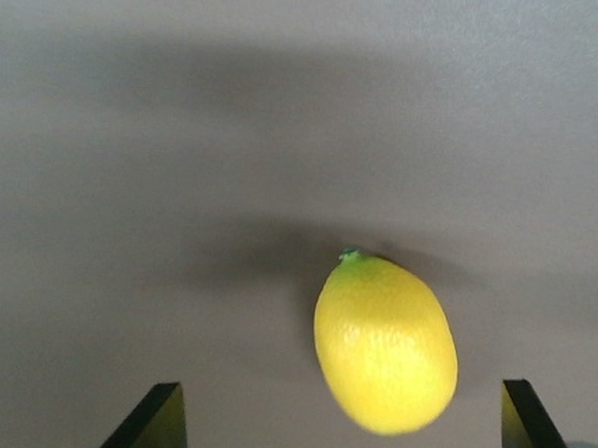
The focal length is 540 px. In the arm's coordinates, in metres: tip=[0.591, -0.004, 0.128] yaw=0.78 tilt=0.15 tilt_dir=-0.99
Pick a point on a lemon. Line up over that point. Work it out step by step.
Lemon: pixel (386, 344)
Spot straight below the gripper: (360, 270)
Error right in the picture: about 0.013 m
Error up in the picture: about -0.024 m
Picture right, in the arm's axes = (cos(yaw), sin(yaw)) = (cos(0.78), sin(0.78)) = (0.711, 0.703)
Picture up, in the arm's axes = (-sin(yaw), cos(yaw)) = (-0.703, 0.711)
Move = error right * picture right + error up * picture up = 0.013 * (0.711, 0.703) + (-0.024) * (-0.703, 0.711) = (0.026, -0.008) m
New position = tip + move = (0.591, -0.004) + (0.026, -0.008) = (0.617, -0.012) m
Length of the move = sqrt(0.026^2 + (-0.008)^2) = 0.027 m
Lined up to begin with (within 0.02 m)? 0.027 >= 0.02, so no
